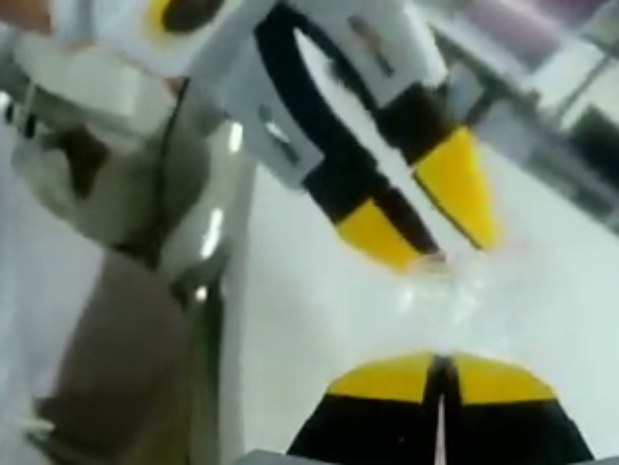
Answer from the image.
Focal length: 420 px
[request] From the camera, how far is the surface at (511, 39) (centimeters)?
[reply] roughly 61.2 cm
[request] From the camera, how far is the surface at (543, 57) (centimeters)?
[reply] roughly 53.8 cm
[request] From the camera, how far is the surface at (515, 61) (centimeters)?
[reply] roughly 58.6 cm
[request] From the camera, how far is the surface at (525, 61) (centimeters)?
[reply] roughly 56.6 cm
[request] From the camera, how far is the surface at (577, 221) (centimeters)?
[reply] roughly 74.0 cm
